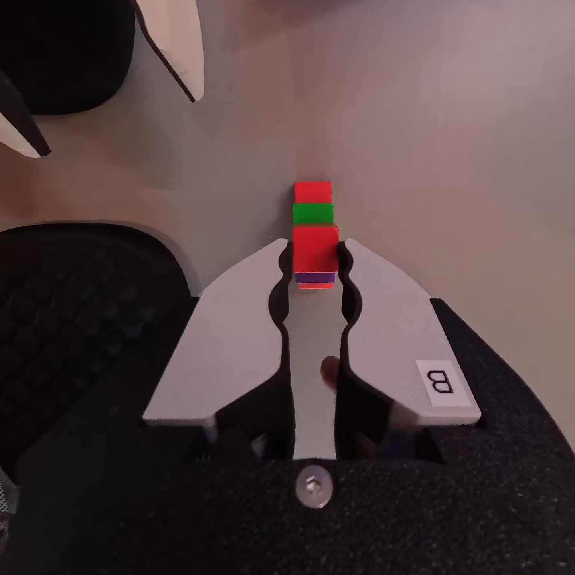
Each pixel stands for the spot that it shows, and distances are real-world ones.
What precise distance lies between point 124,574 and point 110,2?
0.719 ft

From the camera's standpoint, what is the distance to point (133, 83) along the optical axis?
0.178 metres

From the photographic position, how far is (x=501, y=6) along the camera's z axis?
6.01 inches

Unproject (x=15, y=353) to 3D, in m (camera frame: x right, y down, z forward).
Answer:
(-0.152, 0.035, 0.205)

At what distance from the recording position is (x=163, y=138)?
185mm

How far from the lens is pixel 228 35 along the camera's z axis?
0.550 feet

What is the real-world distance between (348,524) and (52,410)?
0.224m

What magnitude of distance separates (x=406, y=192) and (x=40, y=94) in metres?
0.201

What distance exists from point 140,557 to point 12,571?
0.019 m

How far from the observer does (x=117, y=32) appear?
0.535 feet

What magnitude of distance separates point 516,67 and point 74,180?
0.262 metres

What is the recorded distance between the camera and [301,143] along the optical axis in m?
0.181

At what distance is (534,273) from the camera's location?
19.4 centimetres

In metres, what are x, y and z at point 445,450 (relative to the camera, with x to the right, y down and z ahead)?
(0.030, 0.029, 0.058)

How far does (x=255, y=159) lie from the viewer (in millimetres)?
185

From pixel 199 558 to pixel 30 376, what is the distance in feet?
0.691

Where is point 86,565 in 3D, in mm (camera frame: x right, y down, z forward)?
(-25, 36, 48)

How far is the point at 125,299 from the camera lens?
193 millimetres
